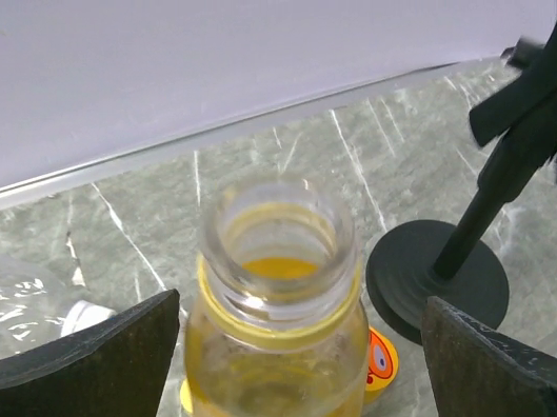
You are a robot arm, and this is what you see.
Someone sharing the camera's viewpoint is told to glance toward the cap at pixel (84, 315). With 12 o'clock straight ahead, should they glance nearer 9 o'clock or 3 o'clock? 9 o'clock
With pixel columns counted from the left edge, is the centre column minus the cap at pixel (84, 315)'s column positive or negative? positive
